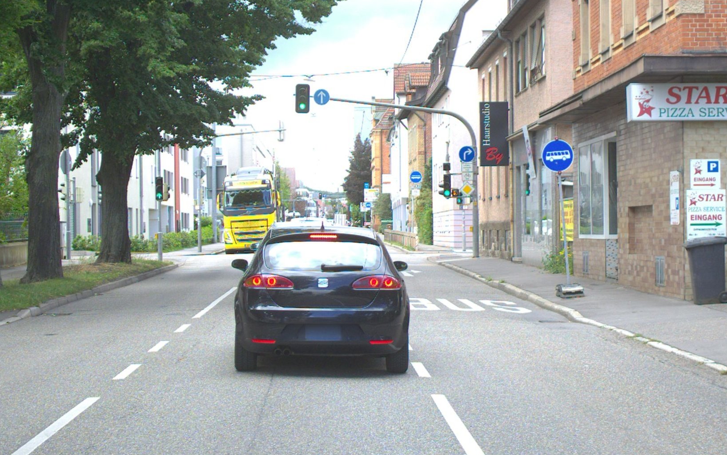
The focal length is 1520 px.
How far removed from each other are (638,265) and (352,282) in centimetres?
1686

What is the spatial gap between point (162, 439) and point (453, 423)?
7.56 ft

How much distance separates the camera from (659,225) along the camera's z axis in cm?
2872

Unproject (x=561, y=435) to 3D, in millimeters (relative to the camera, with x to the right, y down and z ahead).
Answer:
(1434, 1492, 11026)

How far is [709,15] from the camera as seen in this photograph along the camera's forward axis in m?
25.3

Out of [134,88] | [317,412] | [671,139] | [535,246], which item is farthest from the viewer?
[535,246]

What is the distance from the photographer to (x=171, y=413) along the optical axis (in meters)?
11.8

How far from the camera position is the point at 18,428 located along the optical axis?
37.1 ft

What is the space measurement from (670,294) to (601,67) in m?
8.31

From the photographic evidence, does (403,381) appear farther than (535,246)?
No

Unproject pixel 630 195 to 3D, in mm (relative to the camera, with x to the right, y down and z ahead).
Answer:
(5389, -639, 30790)

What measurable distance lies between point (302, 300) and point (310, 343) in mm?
429

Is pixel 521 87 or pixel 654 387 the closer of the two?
pixel 654 387

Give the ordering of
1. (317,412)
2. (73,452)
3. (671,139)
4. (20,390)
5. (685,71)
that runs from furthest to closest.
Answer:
(671,139), (685,71), (20,390), (317,412), (73,452)

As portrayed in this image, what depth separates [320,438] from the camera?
413 inches

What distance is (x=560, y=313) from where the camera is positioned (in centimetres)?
2665

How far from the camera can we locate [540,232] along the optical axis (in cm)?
4531

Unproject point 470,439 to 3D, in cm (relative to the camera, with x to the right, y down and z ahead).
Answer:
(76, 149, 1078)

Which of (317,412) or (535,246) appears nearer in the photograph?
(317,412)

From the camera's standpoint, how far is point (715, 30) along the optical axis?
25304mm

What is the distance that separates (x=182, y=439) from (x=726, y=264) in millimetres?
15560

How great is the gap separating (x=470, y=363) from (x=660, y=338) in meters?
4.39

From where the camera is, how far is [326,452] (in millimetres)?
9992
